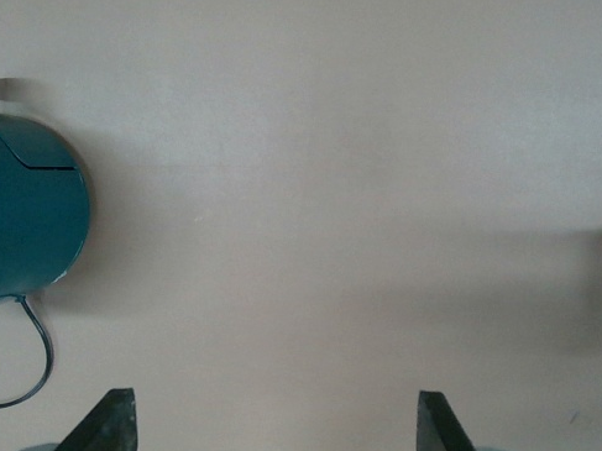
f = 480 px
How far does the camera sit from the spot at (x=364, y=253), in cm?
61.8
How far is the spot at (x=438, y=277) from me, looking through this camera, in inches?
24.3
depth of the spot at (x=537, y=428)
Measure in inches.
24.8
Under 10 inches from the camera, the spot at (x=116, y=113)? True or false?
false
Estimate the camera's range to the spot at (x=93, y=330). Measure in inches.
25.4
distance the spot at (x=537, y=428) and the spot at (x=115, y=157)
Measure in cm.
66.5
